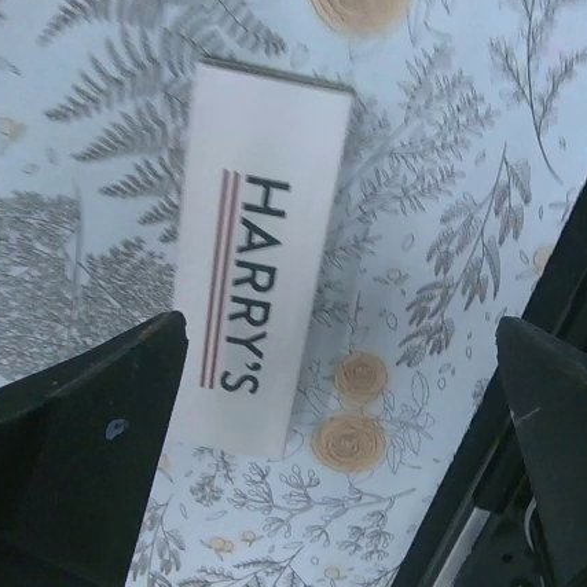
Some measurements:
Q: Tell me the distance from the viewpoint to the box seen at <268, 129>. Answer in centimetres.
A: 19.0
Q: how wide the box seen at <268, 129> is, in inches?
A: 2.1
